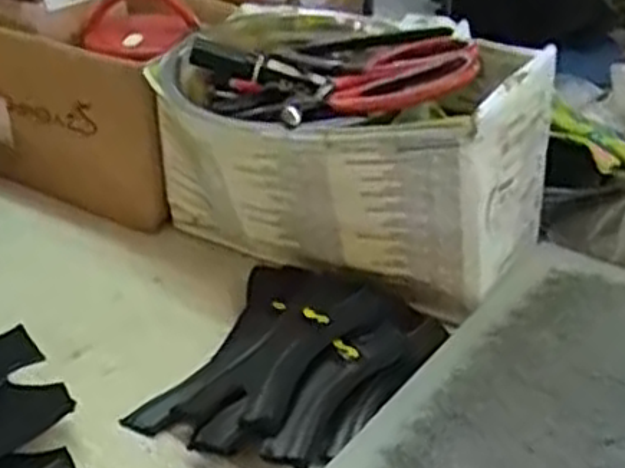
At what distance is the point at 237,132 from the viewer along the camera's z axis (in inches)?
23.95

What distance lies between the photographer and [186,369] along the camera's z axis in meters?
0.609

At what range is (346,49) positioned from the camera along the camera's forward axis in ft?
2.205

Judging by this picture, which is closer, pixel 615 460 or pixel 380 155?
pixel 615 460

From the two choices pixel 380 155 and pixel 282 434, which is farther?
pixel 380 155

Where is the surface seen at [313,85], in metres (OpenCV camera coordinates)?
(0.001, -0.104, 0.655)

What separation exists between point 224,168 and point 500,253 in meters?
0.200

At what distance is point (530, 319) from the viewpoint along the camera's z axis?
2.031 ft

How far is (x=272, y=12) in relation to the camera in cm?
75.1

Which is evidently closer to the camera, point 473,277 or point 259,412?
point 259,412

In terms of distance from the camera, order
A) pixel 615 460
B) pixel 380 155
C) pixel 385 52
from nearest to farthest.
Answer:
pixel 615 460, pixel 380 155, pixel 385 52

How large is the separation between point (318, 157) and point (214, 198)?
126mm

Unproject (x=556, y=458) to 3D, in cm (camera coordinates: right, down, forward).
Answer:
(13.2, 12.2, 51.4)

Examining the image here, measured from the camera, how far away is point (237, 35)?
2.429 feet

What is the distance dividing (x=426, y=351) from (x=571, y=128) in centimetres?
22.1

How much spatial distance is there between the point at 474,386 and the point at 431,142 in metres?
0.149

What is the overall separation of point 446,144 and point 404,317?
119 mm

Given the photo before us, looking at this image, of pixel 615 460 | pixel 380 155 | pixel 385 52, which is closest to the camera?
pixel 615 460

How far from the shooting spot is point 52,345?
0.629 meters

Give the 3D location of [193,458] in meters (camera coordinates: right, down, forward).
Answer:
(-0.070, 0.133, 0.550)

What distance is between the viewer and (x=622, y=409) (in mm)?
545

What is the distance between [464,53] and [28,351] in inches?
13.47

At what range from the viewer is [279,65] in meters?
0.654
